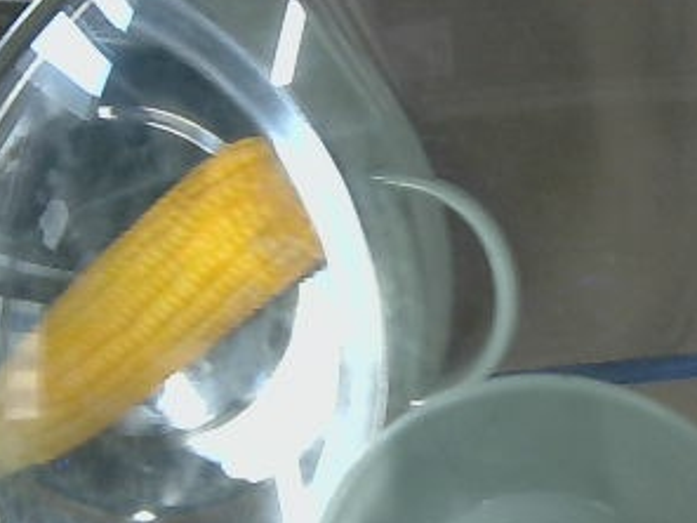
Q: Which is nearer in depth, the spot at (x=406, y=295) or the spot at (x=469, y=413)?
A: spot at (x=469, y=413)
Q: Of the spot at (x=538, y=149) and the spot at (x=589, y=354), which one is farther from the camera?
A: spot at (x=589, y=354)
Q: The spot at (x=655, y=255) is how far from the camera (cm)? Digits only.
A: 41.9
Q: Compute the depth of the spot at (x=648, y=434) in camera coordinates. Answer in cm. Digits only.
A: 15.0
Q: Less than 19 centimetres from the camera: is that where the spot at (x=561, y=484) is?
A: yes
Q: Distance between the spot at (x=648, y=434) and the spot at (x=538, y=149) please
Answer in cm. Digits only.
A: 23.4
Q: what is distance between the spot at (x=655, y=255) and the spot at (x=589, y=354)
Answer in cm. Digits only.
A: 4.8
